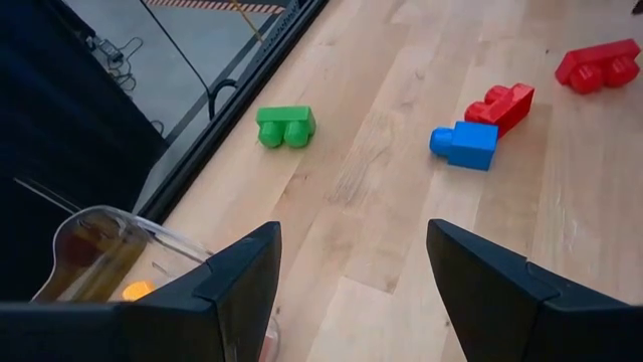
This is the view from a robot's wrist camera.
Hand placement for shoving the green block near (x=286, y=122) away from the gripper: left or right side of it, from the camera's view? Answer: right
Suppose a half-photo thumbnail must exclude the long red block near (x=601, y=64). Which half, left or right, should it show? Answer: left
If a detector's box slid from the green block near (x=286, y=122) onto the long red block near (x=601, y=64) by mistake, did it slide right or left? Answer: right
